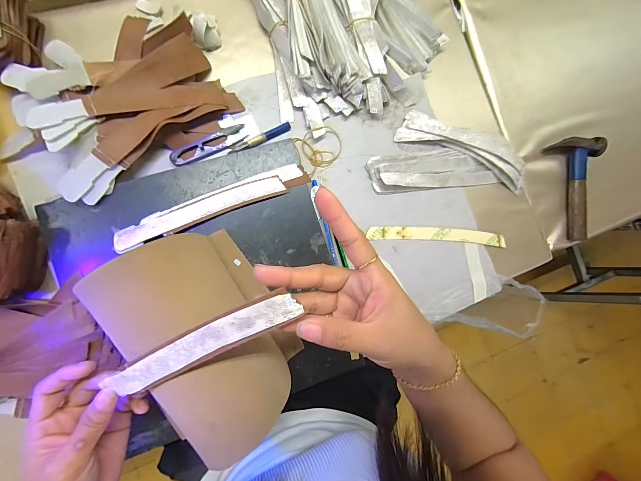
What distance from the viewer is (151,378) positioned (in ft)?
0.70

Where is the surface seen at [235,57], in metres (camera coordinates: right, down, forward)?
(-0.113, -0.244, 0.388)

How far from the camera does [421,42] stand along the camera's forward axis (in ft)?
1.33

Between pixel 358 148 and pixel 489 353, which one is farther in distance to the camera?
pixel 489 353

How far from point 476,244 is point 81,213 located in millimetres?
504

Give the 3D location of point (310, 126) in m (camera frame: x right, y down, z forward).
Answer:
(-0.014, -0.151, 0.386)

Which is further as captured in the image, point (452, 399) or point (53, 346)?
point (53, 346)

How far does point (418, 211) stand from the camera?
16.35 inches

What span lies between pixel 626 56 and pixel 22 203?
92.9 centimetres

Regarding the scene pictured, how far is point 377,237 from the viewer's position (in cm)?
40.2

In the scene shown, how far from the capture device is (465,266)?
0.42m

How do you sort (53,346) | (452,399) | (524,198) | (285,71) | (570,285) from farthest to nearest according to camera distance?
(570,285), (524,198), (285,71), (53,346), (452,399)

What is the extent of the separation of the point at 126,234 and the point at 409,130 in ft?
1.25

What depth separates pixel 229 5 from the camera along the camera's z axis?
0.39m

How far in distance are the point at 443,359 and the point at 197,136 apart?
36.6 centimetres

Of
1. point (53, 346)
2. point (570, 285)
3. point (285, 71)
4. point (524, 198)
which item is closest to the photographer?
point (53, 346)

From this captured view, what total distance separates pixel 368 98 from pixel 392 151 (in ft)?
0.25

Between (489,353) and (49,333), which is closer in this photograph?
(49,333)

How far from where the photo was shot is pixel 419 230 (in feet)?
1.34

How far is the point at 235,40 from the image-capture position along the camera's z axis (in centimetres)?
38.9

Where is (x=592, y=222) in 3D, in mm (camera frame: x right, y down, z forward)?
(463, -30, 495)

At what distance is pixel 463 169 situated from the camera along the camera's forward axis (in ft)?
1.37

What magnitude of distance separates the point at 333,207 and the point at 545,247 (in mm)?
405
